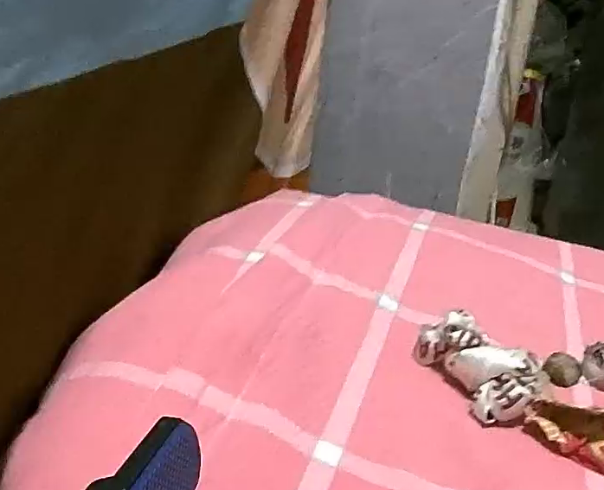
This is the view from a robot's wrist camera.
Which is further into the scene, the surface at (x=499, y=126) or the surface at (x=192, y=21)?
a: the surface at (x=192, y=21)
b: the surface at (x=499, y=126)
-> b
Depth of the surface at (x=451, y=60) from the viewer?
a: 0.62 m
b: 0.28 m
c: 0.42 m
-> a
Which is nearer to the camera, would you say: the surface at (x=436, y=191) or the surface at (x=510, y=23)?
a: the surface at (x=510, y=23)
b: the surface at (x=436, y=191)
-> a
How far is the surface at (x=100, y=81) from where the picture was taken?
a: 0.21 m
b: 0.11 m
-> a
How far off is the surface at (x=530, y=365) from whoever took this picture?
a: 0.44 m
b: 0.95 m
c: 0.20 m
-> c
Estimate the true distance between the surface at (x=451, y=60) and the surface at (x=436, y=191).
a: 0.30 m
b: 0.18 m
-> b
